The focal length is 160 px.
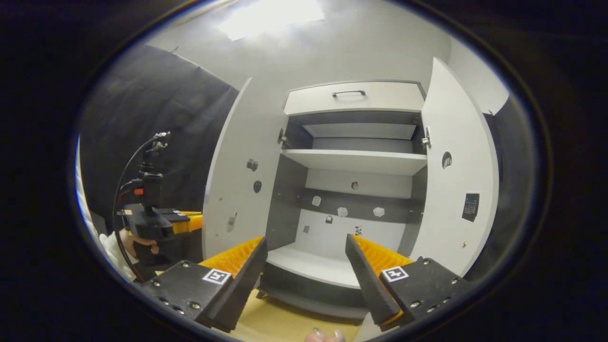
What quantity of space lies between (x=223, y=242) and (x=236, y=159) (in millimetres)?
230

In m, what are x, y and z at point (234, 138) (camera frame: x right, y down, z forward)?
(-0.163, -0.094, 0.319)

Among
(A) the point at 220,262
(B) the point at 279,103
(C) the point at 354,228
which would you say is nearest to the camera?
(A) the point at 220,262

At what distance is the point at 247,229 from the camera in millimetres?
381

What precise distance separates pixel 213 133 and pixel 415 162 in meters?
0.968

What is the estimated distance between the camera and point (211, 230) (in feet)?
0.863

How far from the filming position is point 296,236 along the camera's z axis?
27.52 inches

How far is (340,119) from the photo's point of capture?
1.608 ft

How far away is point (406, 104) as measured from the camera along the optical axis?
12.87 inches

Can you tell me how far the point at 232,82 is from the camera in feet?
2.554

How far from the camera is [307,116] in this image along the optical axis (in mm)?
509

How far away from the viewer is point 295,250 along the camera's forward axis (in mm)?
602

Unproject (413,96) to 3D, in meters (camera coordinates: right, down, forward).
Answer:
(0.335, -0.275, 0.319)

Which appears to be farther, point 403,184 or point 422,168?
point 403,184

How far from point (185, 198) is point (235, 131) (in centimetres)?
65.4

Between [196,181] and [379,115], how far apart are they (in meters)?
0.935

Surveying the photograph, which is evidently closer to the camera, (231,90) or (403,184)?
(403,184)
